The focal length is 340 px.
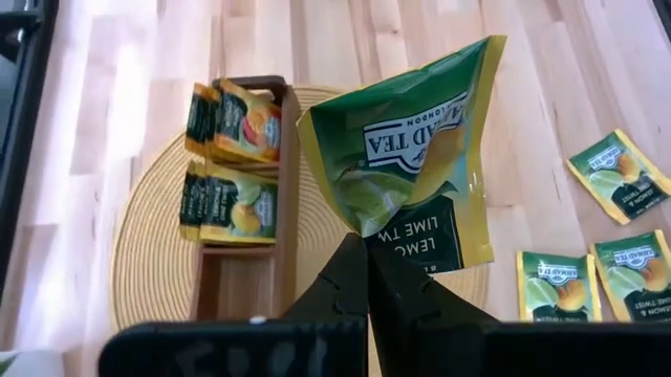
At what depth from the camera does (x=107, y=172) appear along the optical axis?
0.377 meters

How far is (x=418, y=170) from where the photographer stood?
0.093 m

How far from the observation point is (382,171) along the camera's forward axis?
3.56 inches

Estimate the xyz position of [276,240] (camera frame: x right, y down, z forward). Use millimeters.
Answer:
(-53, 41, 289)

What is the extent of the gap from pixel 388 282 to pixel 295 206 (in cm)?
26.4

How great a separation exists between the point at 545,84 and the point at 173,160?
40.8 centimetres

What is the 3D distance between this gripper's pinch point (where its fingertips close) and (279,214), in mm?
199

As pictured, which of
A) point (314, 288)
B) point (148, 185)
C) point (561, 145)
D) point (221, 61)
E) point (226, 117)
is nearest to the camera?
point (314, 288)

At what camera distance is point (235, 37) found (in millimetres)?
410

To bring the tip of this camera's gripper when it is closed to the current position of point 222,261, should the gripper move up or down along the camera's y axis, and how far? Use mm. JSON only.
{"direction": "down", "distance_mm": 45}

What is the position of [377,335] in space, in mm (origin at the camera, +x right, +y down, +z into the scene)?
(10, 37, 88)

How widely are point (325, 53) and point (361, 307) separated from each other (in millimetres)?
375

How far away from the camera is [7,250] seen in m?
0.360

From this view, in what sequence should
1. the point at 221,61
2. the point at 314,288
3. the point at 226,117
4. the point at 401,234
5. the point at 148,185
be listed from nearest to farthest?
1. the point at 314,288
2. the point at 401,234
3. the point at 226,117
4. the point at 148,185
5. the point at 221,61

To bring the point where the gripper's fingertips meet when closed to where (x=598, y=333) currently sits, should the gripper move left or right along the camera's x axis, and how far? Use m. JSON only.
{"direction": "right", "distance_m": 0.018}

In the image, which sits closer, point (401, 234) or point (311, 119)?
point (311, 119)

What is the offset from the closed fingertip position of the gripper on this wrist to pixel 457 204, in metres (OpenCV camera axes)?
(0.027, -0.015, -0.003)

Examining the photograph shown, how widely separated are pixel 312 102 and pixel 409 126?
30.4 centimetres

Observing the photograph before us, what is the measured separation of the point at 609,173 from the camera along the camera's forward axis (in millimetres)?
319

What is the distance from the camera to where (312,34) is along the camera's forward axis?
0.401m

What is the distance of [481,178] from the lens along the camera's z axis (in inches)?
4.20

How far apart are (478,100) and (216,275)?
276mm

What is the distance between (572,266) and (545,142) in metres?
0.122

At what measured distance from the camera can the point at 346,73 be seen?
0.381 m

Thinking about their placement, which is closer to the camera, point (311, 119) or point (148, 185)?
point (311, 119)

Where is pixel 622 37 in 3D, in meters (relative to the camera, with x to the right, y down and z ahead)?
(0.305, -0.166, 0.361)

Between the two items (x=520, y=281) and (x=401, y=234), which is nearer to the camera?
(x=401, y=234)
